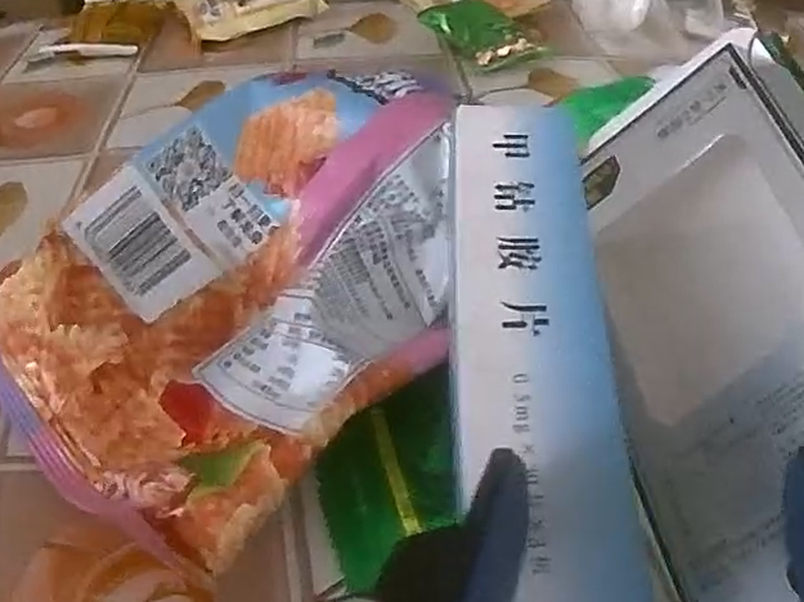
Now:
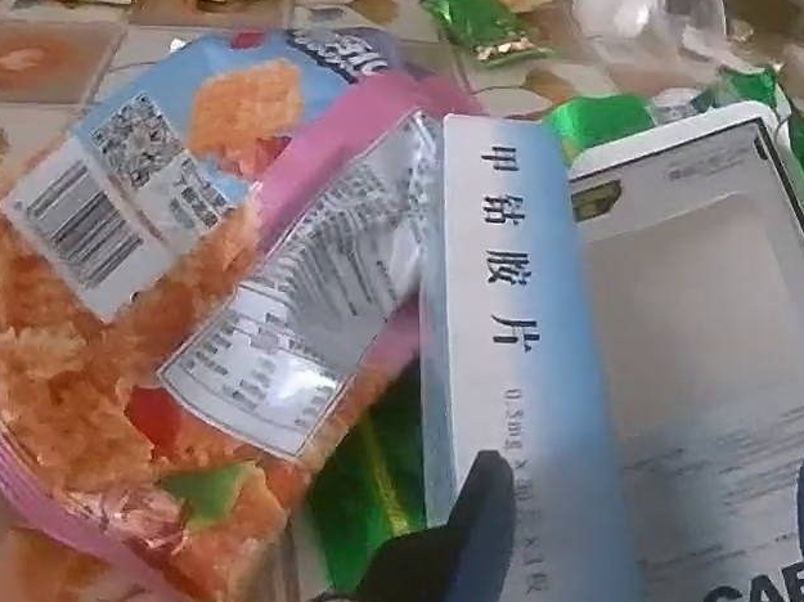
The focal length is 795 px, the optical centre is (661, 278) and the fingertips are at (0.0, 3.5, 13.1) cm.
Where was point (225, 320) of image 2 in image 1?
[264, 326]
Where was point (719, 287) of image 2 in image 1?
[721, 244]
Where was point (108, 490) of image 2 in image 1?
[133, 469]
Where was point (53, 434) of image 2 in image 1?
[92, 420]
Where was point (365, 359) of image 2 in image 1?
[386, 351]
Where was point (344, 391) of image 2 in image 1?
[354, 373]
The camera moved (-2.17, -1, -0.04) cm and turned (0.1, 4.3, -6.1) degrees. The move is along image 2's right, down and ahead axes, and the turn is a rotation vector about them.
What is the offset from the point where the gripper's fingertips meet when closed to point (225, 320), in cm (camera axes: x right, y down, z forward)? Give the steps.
In image 1: (264, 326)
Lens distortion: too large to triangulate
Depth ≈ 18.3 cm
Right of the camera ≈ -11.3 cm
Down from the camera ≈ 1.1 cm
From the fingertips = (right, down, depth) - fingertips = (-11.3, 1.1, 18.3) - (0.0, 3.5, 13.1) = (-11.3, -2.4, 5.2) cm
If I closed now, would that point be between the fingertips? no
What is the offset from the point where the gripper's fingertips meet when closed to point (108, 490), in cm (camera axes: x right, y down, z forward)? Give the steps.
In image 1: (133, 469)
Lens distortion: too large to triangulate
Depth ≈ 14.6 cm
Right of the camera ≈ -12.8 cm
Down from the camera ≈ 4.9 cm
From the fingertips = (right, down, depth) - fingertips = (-12.8, 4.9, 14.6) - (0.0, 3.5, 13.1) = (-12.8, 1.4, 1.5) cm
If I closed now, would that point be between the fingertips? no
